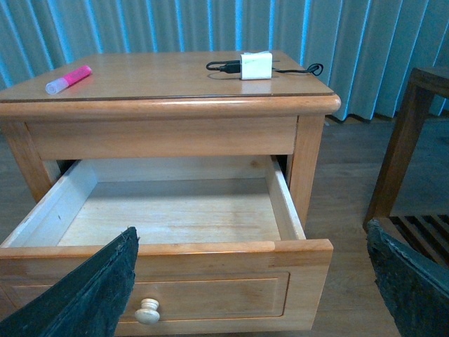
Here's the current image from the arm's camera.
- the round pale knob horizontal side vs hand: left
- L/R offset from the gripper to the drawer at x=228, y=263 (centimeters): left: 0.5
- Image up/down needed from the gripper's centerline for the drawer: down
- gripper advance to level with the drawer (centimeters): 10.6
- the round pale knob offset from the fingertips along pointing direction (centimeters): 8.5
